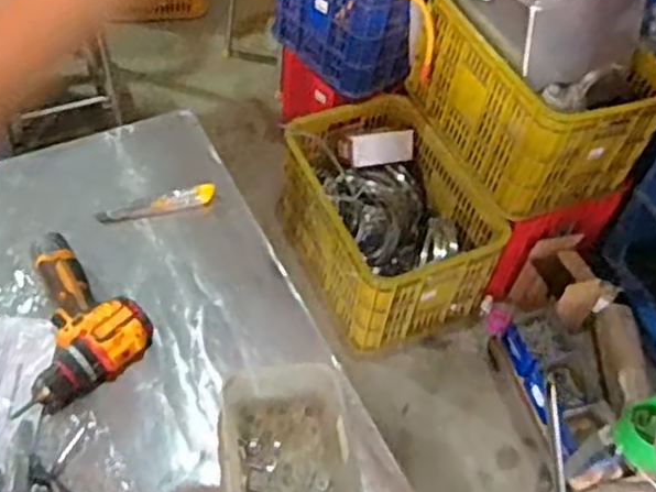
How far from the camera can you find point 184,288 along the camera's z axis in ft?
3.512

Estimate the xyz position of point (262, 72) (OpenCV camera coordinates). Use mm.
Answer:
(-215, -574, 2473)

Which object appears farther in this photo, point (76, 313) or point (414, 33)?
point (414, 33)

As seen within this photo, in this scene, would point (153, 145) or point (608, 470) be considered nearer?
point (153, 145)

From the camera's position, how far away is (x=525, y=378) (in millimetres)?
1751

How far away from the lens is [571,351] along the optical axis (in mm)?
1766

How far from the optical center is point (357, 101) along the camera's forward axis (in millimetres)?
1983

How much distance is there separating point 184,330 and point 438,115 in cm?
104.5

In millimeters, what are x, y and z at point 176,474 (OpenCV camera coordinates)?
(-175, 260, 902)

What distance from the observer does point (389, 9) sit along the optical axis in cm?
176.4

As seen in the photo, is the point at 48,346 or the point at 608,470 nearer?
the point at 48,346

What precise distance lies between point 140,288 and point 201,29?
1.506 meters

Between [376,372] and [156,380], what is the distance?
956 millimetres

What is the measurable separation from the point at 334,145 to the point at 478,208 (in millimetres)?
391

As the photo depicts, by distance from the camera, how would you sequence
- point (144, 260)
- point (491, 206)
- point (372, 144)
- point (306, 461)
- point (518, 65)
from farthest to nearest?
point (372, 144)
point (491, 206)
point (518, 65)
point (144, 260)
point (306, 461)

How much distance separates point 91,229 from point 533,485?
1116 mm

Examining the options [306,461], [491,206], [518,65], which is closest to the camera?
[306,461]

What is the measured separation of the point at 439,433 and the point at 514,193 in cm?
55.7

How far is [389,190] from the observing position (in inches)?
75.84

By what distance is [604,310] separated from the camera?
194.1 centimetres

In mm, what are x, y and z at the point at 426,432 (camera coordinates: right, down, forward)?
(220, 412, 1768)

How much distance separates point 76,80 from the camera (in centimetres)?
215.7

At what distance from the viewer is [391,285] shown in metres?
1.669
